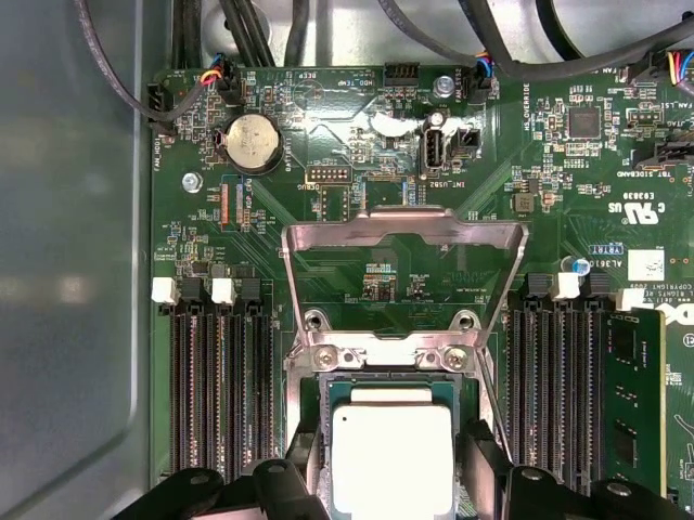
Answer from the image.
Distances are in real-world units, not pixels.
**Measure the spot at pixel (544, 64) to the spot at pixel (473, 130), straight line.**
Close to 3.4cm.

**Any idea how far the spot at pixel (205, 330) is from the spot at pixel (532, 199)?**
I get 12.9cm.

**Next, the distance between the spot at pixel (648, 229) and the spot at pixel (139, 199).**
The distance is about 18.8cm.

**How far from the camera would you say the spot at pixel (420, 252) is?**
15.9cm or so.

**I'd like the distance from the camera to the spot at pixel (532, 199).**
It's about 15.6cm away.

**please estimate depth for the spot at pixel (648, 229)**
The spot at pixel (648, 229) sits about 15.7cm away.

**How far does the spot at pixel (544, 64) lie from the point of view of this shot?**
Depth: 14.9cm.

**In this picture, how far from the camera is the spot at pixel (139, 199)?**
Its depth is about 15.8cm.

